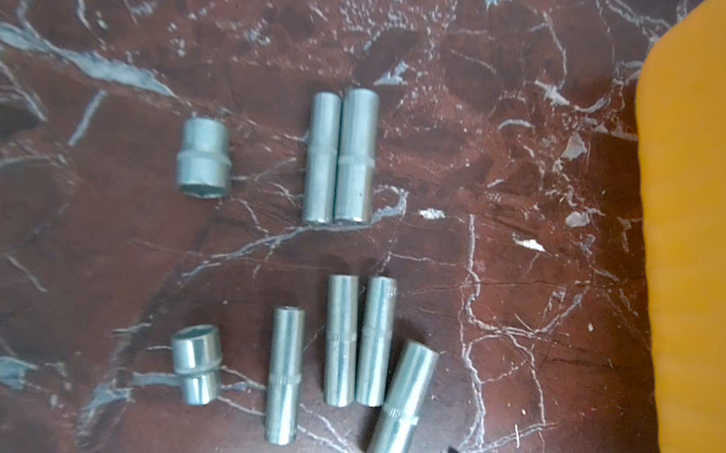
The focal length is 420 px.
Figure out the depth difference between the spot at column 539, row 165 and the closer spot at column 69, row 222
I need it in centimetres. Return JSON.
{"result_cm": 4.7}
